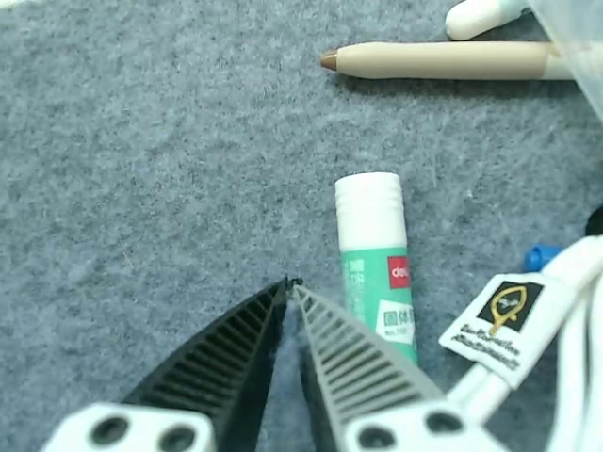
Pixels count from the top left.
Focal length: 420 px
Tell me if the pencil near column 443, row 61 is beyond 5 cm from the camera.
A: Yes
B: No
A
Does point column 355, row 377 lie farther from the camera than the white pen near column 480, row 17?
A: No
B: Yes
A
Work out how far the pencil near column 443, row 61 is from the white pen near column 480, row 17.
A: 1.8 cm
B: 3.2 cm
A
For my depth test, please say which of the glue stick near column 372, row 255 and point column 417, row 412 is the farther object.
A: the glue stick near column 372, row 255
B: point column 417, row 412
A
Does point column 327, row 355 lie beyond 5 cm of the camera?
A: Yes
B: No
A
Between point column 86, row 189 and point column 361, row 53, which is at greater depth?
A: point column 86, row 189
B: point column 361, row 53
A
